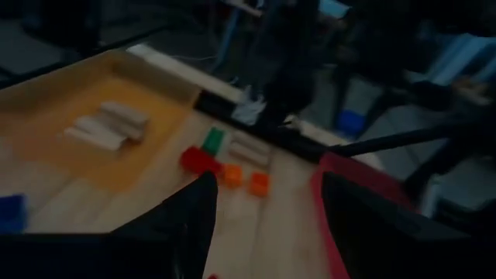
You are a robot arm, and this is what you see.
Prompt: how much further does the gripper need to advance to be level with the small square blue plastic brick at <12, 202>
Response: 12.0 cm.

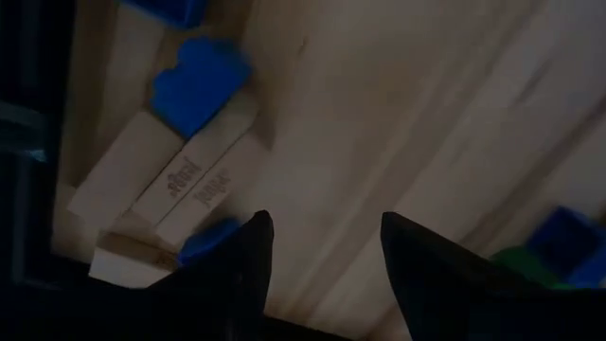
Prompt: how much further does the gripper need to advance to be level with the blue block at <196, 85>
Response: 2.3 cm.

